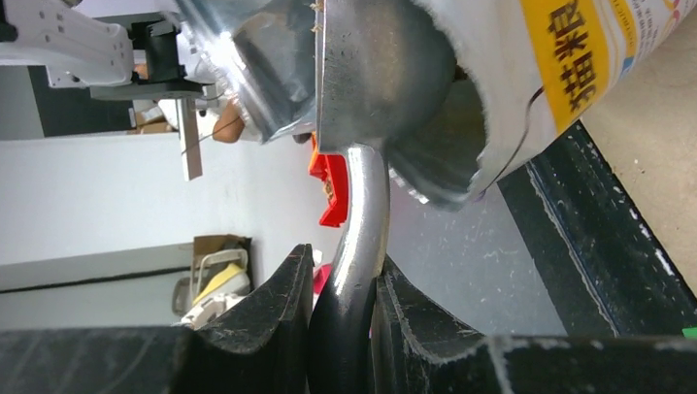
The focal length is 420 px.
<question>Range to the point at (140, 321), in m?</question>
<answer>~2.547m</answer>
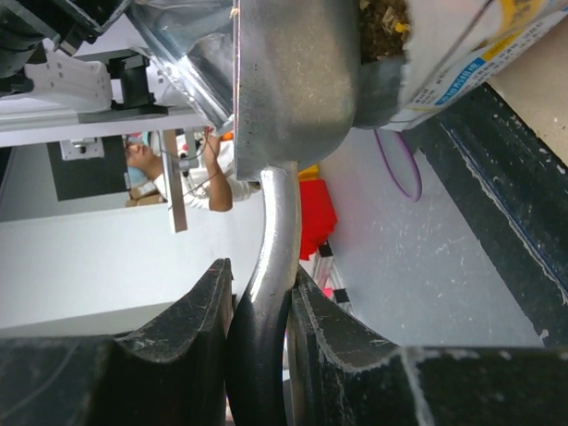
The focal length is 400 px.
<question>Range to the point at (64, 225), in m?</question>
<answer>~2.964m</answer>
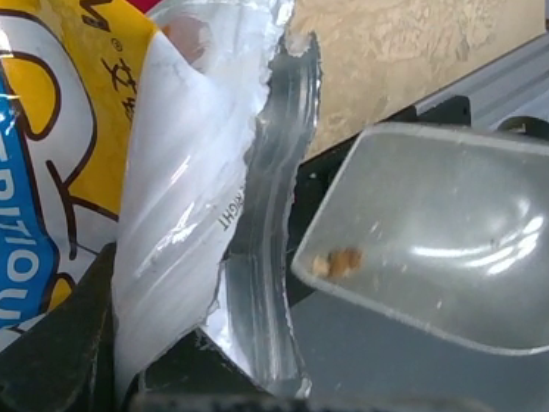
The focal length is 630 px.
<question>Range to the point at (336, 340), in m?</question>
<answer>~0.606m</answer>
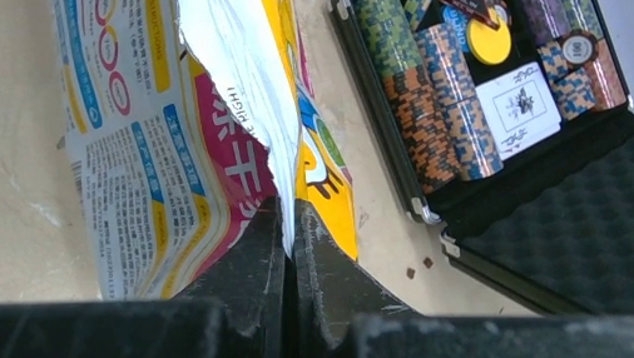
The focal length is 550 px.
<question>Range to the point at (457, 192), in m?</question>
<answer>~0.454m</answer>
